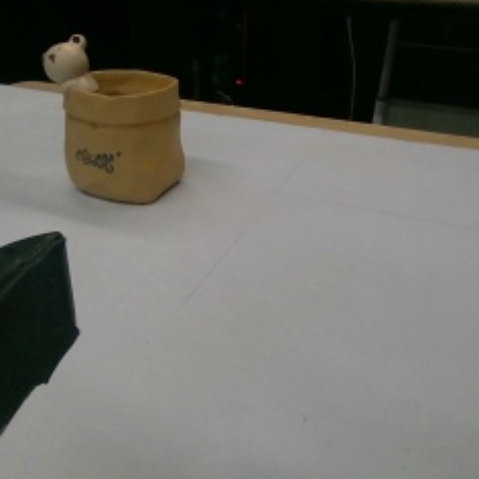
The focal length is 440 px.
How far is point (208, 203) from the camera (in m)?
0.315
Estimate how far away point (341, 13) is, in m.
1.047
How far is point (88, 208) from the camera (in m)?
0.307
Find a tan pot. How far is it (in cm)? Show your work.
Location: (120, 147)
Edge pixels: (65, 137), (179, 137)
Size in the image = 179 − 65 = 114 px
True size ≈ 7.7 cm
Distance from the camera = focal length × true size / size in the image = 440 × 7.7 / 114 = 29.7 cm
